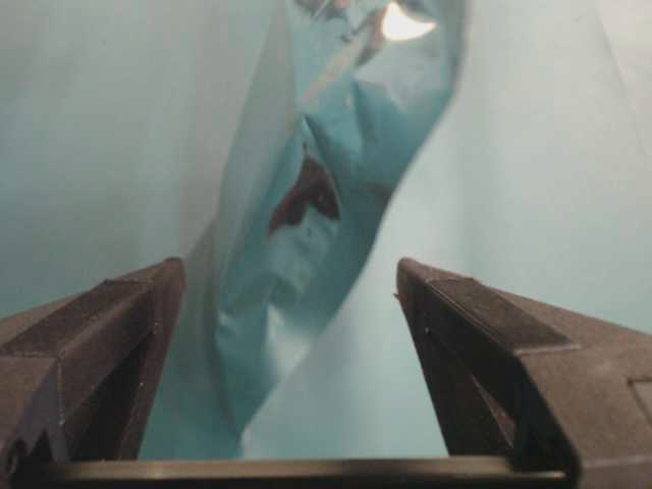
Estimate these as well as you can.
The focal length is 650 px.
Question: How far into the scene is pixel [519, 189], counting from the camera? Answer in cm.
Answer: 32.1

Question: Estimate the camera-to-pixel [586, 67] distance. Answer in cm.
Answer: 39.5

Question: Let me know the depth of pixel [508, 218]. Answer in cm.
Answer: 30.9

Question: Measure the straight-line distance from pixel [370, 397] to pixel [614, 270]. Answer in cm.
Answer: 14.2

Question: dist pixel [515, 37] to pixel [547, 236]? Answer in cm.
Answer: 15.0

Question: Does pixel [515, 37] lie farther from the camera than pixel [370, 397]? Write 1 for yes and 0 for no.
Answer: 1

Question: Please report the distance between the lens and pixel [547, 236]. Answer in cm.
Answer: 30.8

